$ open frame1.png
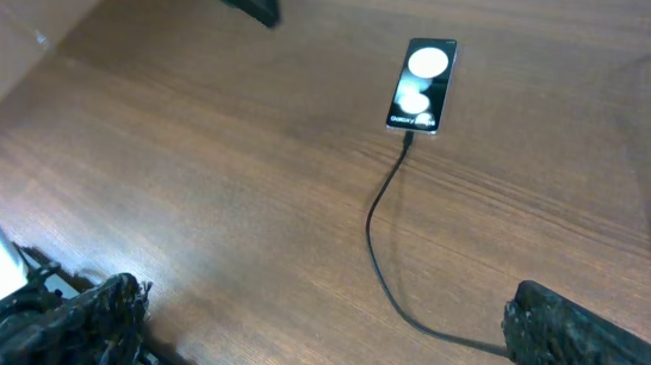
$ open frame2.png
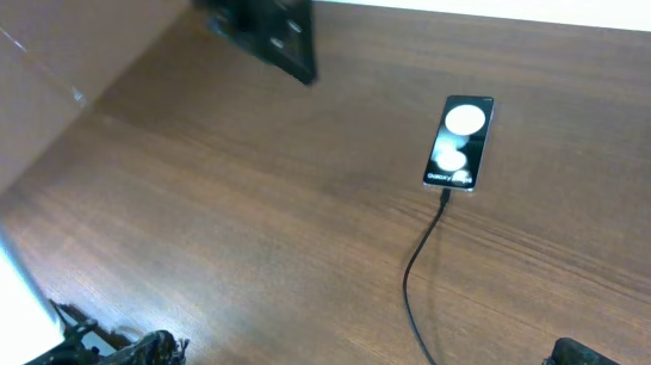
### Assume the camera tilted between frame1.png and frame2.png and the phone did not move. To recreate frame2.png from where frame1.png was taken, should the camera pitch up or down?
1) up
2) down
1

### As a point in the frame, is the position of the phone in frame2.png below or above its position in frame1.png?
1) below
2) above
1

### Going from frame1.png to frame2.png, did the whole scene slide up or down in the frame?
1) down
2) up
1

